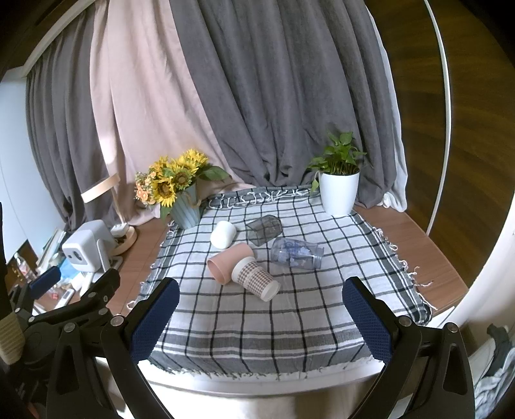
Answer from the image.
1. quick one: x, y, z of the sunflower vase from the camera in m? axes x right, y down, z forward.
(-0.266, -0.053, 0.651)
